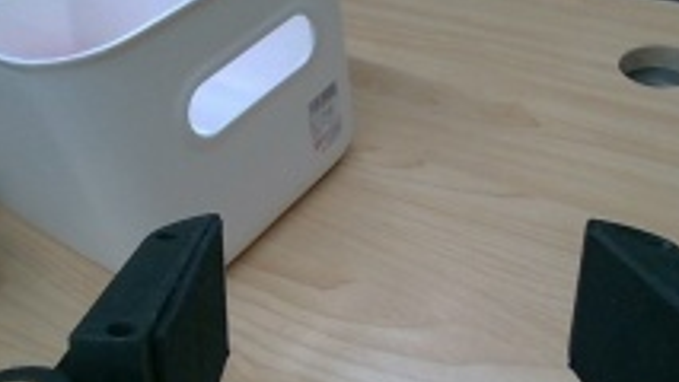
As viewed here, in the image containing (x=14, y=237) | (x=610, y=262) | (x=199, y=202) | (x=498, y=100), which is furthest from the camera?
(x=498, y=100)

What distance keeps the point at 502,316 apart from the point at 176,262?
10.30 inches

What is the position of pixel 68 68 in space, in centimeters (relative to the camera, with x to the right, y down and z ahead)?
(-9.9, -4.4, 25.7)

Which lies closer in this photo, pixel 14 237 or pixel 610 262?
pixel 610 262

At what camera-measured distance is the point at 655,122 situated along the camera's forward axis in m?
0.414

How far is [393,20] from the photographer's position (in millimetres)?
547

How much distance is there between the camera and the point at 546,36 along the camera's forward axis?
50.1 centimetres

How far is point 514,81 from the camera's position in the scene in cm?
46.5

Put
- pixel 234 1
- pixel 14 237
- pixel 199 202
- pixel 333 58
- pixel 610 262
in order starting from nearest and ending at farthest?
pixel 610 262 < pixel 234 1 < pixel 199 202 < pixel 333 58 < pixel 14 237

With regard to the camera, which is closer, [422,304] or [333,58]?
[422,304]

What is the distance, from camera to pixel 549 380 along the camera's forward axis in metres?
0.295

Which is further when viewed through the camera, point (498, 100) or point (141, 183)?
point (498, 100)

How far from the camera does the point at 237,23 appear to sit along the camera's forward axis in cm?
30.2

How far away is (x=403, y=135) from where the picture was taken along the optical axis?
17.29 inches

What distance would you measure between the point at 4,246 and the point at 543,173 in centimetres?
32.0

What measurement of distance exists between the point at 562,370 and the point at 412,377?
6.6 centimetres

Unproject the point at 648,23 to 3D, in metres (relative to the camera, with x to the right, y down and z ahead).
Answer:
(0.217, -0.117, 0.494)

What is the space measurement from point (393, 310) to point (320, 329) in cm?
3.7

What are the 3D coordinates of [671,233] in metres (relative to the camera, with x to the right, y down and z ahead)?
(0.168, 0.022, 0.348)

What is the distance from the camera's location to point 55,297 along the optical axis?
0.374m

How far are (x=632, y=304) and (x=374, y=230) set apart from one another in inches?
11.52

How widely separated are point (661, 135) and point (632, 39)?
10.5 centimetres

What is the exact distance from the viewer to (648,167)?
0.387 meters
